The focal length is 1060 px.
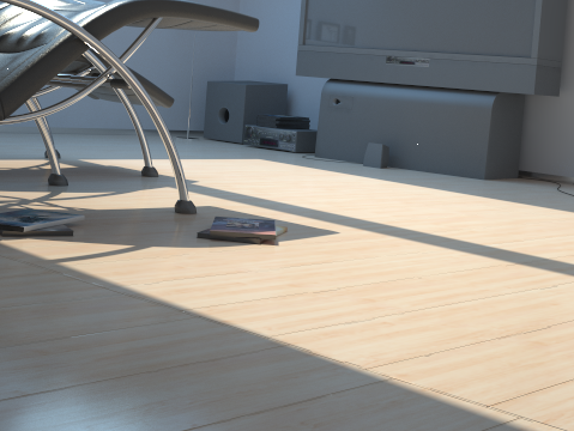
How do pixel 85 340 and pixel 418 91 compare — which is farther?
pixel 418 91

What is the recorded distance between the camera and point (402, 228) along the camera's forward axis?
11.9ft

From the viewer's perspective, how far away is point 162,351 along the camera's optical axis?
6.13 ft

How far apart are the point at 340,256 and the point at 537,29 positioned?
3.11m

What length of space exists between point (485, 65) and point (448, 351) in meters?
4.07

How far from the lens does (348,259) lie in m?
2.93

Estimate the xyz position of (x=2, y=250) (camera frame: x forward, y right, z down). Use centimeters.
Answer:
(271, -70, 8)

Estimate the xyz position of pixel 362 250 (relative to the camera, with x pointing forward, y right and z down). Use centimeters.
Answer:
(309, 22, 10)

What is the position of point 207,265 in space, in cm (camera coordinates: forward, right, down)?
(270, -20, 12)

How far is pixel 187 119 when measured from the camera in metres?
7.69

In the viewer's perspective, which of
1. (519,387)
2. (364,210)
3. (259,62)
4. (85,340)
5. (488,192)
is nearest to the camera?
(519,387)

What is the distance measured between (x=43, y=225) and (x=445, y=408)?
1.67 m

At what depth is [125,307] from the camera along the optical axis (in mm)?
2184

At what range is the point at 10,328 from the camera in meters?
1.96

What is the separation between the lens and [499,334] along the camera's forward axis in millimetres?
2147

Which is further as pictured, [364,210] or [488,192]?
[488,192]

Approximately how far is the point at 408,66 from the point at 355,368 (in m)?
4.51

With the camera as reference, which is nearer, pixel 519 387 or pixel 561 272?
pixel 519 387

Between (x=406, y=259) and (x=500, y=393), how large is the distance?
1272 millimetres

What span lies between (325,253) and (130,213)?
32.1 inches

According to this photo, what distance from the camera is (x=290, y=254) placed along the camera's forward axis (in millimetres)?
2945

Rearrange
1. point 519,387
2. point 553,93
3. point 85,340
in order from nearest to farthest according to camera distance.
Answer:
point 519,387
point 85,340
point 553,93

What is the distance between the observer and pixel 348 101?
21.1 ft
